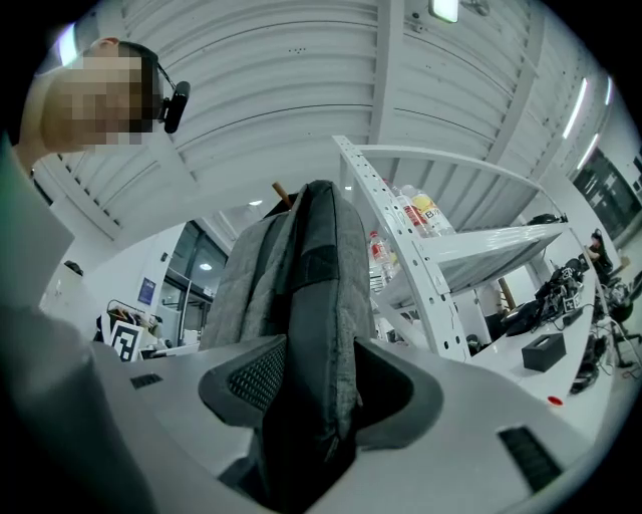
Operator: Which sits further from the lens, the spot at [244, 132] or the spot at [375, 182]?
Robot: The more distant is the spot at [244, 132].
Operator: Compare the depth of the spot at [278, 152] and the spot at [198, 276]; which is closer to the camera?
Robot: It looks like the spot at [278, 152] is nearer.
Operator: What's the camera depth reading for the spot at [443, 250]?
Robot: Somewhere near 205 millimeters.
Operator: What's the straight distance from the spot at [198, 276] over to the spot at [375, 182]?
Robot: 4902 millimeters
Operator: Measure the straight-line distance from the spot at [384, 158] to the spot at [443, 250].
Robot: About 434 millimeters.
